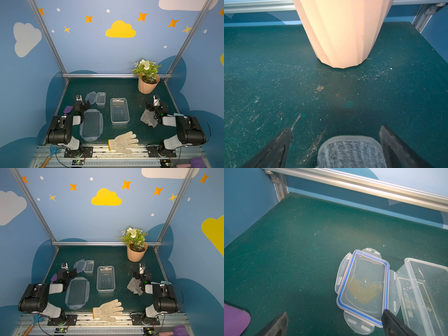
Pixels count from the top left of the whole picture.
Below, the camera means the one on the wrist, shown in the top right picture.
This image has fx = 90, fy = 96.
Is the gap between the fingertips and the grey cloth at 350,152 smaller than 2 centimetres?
nope
